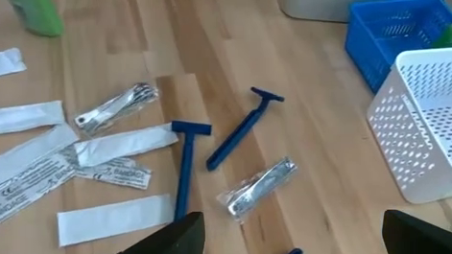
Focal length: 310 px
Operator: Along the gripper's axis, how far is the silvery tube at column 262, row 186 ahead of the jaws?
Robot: 18.1 cm
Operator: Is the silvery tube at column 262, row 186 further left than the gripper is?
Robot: yes
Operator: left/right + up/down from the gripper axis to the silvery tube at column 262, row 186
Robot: 1.9 cm to the left / 6.6 cm down
